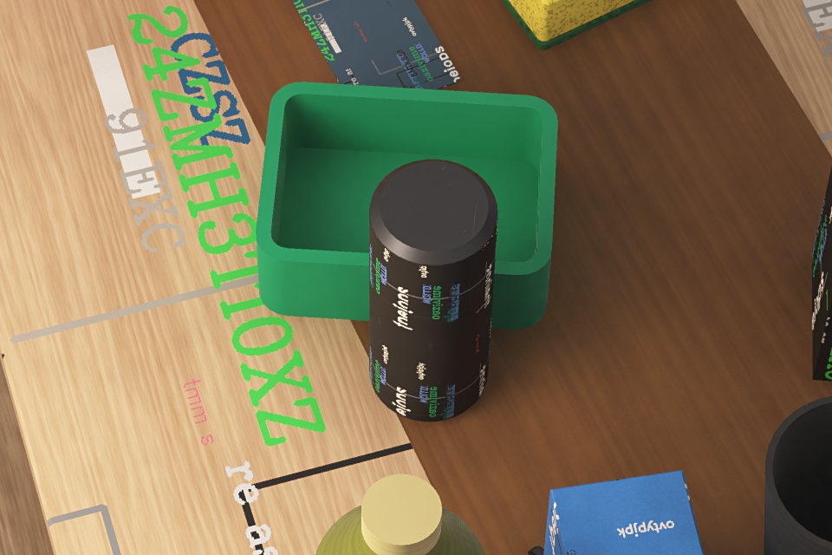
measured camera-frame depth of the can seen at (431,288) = 1.23m
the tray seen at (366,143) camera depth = 1.40m
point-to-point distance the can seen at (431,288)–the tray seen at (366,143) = 0.18m
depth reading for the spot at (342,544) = 1.14m
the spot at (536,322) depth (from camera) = 1.36m
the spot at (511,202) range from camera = 1.39m
